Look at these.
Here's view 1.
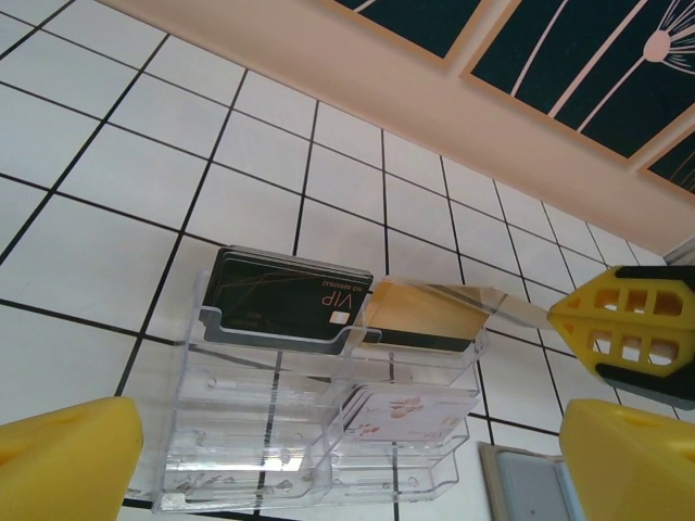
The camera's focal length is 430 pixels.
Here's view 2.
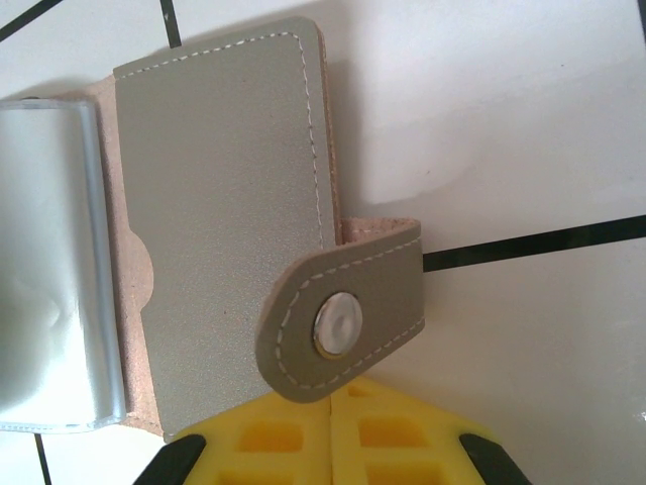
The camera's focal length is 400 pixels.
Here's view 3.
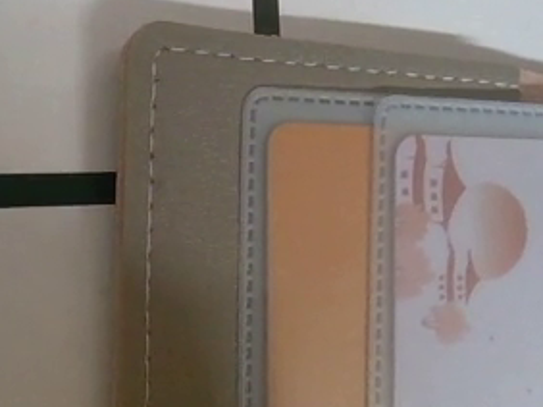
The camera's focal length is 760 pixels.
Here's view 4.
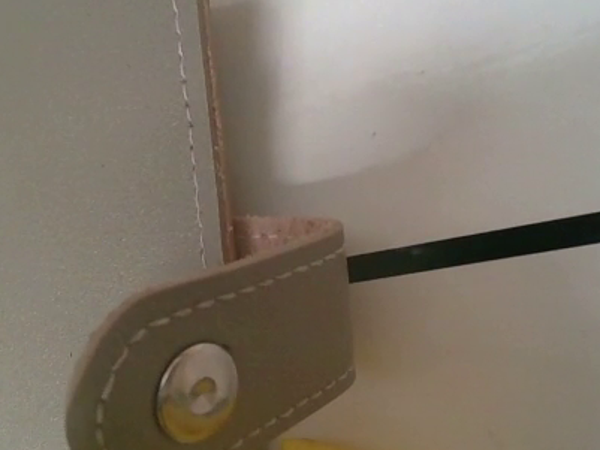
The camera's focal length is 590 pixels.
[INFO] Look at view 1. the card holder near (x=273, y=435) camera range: 292 millimetres
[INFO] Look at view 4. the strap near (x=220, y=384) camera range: 58 millimetres
